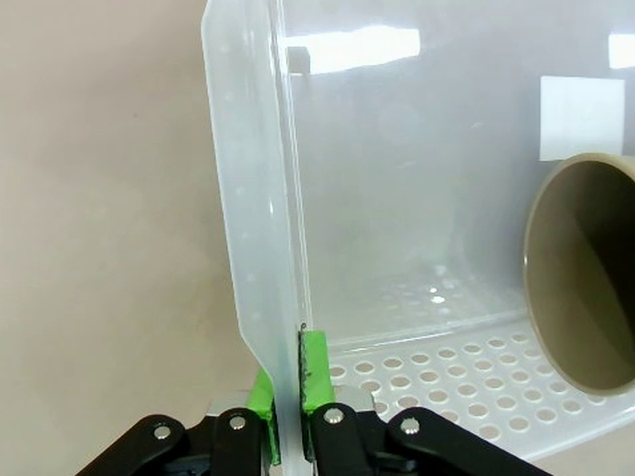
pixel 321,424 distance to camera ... 10.0 centimetres
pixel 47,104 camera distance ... 17.9 centimetres
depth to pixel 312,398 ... 11.3 centimetres
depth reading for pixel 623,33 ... 18.3 centimetres
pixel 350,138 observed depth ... 19.0 centimetres
